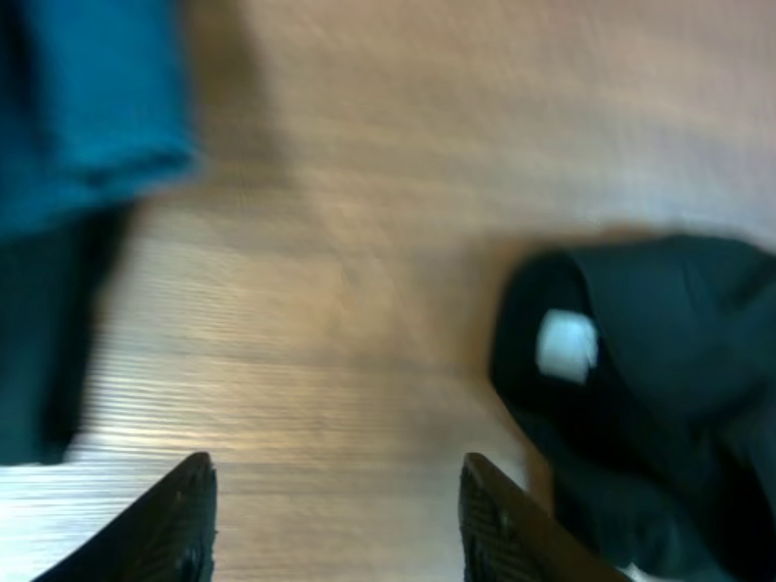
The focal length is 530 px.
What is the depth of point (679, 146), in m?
0.294
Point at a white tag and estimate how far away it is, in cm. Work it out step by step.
Position in the image: (565, 348)
Edge pixels: (561, 377), (575, 313)
Apparent size = √((575 - 561)² + (377 - 313)²) = 66 px
True size ≈ 3.5 cm
Depth = focal length · true size / apparent size = 530 · 3.5 / 66 = 28.1 cm
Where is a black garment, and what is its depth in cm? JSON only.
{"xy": [699, 443], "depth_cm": 24.8}
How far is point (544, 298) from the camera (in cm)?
27.5
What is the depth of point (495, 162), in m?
0.270
